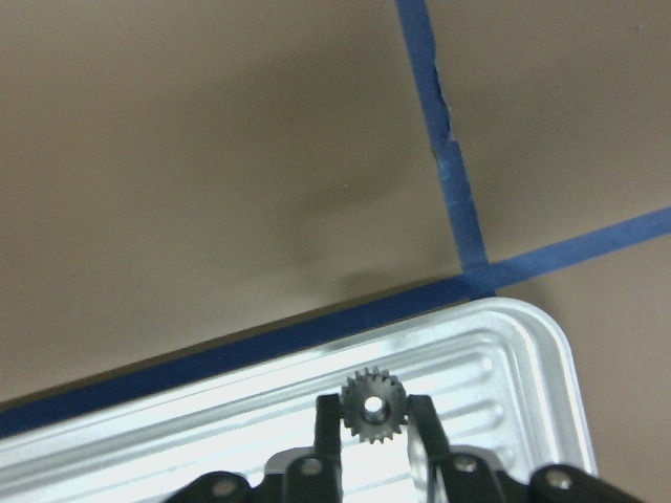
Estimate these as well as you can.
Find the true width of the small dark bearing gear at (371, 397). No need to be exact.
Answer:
2 cm
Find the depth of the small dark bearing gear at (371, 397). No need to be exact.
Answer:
16 cm
